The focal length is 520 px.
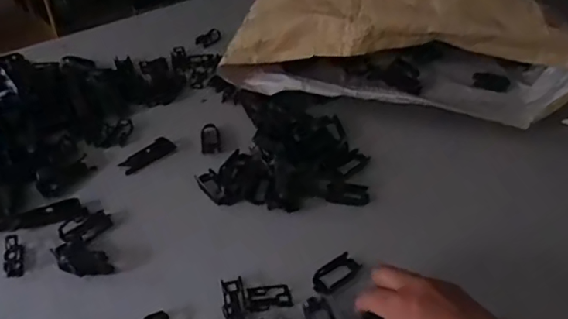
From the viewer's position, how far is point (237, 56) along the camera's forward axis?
26.19 inches

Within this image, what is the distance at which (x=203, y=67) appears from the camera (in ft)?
2.450

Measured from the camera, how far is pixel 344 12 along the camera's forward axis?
0.633 metres

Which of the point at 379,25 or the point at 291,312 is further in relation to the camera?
the point at 379,25

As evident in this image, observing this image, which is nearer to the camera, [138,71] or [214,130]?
[214,130]

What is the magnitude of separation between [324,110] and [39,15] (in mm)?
1516

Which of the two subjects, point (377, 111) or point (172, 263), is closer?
point (172, 263)

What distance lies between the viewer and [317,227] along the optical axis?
0.538 meters

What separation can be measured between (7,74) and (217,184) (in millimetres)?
304

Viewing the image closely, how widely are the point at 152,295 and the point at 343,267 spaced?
7.10 inches

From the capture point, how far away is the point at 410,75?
0.731 metres

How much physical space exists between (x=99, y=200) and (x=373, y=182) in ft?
0.981

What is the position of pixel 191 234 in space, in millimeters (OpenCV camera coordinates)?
(-93, 76, 522)

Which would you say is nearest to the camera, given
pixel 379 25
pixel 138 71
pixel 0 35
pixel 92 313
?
pixel 92 313

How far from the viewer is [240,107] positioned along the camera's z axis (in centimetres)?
68.3

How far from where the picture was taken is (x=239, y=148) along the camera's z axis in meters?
0.620

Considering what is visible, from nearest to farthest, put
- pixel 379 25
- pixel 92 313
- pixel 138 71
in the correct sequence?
pixel 92 313, pixel 379 25, pixel 138 71

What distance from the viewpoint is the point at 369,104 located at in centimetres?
65.8

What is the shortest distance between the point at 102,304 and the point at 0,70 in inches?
13.78

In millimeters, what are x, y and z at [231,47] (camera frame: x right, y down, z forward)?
(-68, -145, 676)

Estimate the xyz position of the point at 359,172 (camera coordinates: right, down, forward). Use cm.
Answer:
(8.6, 1.5, 59.3)

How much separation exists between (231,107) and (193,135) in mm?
75

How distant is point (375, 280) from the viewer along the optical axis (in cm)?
43.7
